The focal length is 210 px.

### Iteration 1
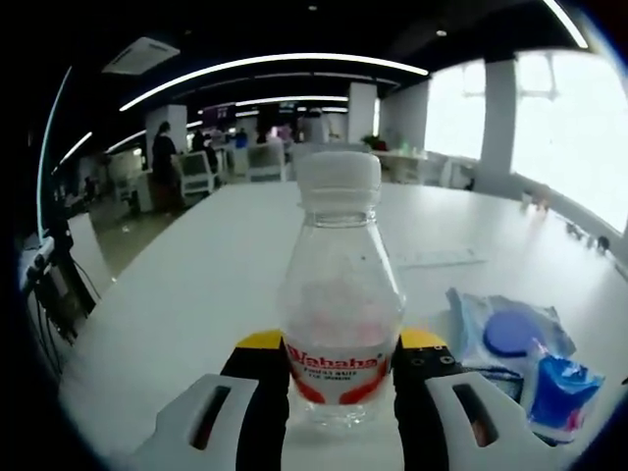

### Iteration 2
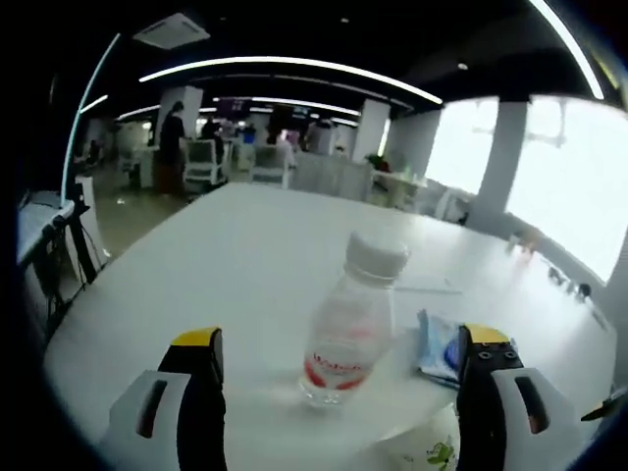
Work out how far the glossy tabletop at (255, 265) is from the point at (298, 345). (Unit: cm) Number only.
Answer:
18
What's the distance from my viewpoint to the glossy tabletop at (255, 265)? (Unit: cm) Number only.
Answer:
35
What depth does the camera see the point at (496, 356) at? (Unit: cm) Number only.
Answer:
6
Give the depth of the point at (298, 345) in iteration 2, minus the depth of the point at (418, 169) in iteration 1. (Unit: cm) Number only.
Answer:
-236
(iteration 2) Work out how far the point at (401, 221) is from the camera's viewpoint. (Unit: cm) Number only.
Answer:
80
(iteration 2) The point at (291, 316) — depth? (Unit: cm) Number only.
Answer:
27
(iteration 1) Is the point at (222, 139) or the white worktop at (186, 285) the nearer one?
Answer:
white worktop at (186, 285)
